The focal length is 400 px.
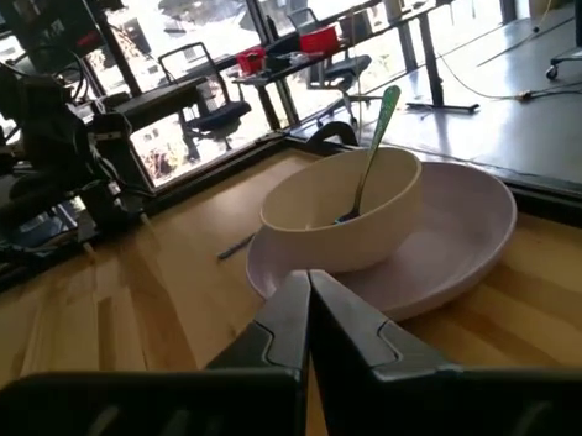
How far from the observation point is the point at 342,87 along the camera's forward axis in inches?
161.60

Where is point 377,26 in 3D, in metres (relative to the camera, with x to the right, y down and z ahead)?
(0.595, -1.329, 2.790)

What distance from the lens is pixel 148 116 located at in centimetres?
121.7

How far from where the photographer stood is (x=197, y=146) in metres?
3.511

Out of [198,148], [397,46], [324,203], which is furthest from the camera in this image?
[397,46]

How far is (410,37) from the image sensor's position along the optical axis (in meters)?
4.231

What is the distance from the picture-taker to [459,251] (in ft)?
1.164

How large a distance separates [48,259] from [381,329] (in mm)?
743

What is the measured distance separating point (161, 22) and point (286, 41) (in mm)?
1424

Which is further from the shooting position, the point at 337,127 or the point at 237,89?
the point at 237,89

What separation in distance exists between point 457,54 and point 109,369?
4794mm

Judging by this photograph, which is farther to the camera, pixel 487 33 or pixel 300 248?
pixel 487 33

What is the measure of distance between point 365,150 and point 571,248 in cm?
19.8

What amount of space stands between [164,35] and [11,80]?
358.4 cm

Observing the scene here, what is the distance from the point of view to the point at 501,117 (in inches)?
113.05

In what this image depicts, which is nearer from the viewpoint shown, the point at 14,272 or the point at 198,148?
the point at 14,272

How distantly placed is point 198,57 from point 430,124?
2.228m

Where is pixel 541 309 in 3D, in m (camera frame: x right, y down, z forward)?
(0.173, 0.063, 0.282)

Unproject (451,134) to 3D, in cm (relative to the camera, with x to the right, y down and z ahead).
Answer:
(115.6, -60.8, 293.7)

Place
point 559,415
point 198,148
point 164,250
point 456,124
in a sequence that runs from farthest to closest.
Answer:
point 198,148 > point 456,124 > point 164,250 > point 559,415

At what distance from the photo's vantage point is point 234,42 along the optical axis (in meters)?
3.962

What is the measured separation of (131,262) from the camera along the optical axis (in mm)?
575

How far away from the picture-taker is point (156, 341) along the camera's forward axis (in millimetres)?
389
